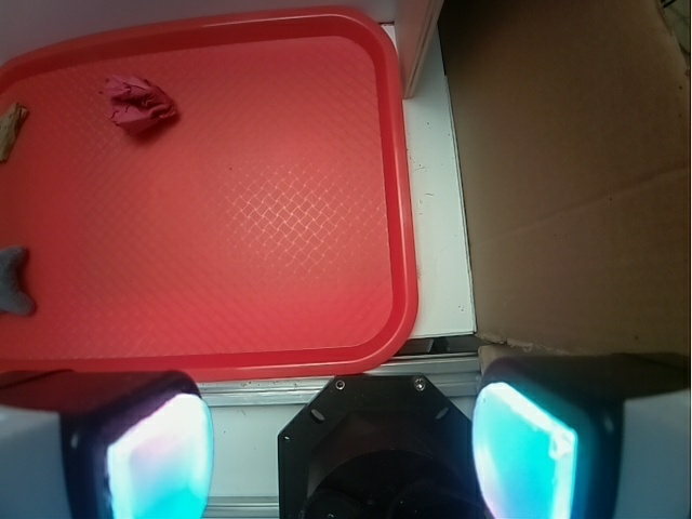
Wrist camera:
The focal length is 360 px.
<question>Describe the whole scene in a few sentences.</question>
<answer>A red tray with a textured surface and rounded corners holds a crumpled reddish-pink item, with a brownish item and a grey item partly in view at the left edge. Brown cardboard stands to the right, beyond a strip of white surface. Along the bottom are a black bracket and two gripper fingers with glowing cyan and white pads.</answer>
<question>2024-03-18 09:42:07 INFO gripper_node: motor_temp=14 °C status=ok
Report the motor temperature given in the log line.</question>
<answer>14 °C</answer>
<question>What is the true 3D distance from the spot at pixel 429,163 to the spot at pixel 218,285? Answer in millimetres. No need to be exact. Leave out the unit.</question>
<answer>212</answer>
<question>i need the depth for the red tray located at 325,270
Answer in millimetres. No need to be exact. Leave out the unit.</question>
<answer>305</answer>
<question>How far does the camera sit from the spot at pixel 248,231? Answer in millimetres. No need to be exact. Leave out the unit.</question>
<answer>305</answer>
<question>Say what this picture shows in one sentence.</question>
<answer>A gripper's camera looks down on a red tray with a few small items on it, next to brown cardboard.</answer>
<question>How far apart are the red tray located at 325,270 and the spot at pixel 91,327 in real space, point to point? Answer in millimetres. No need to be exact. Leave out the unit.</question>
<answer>209</answer>
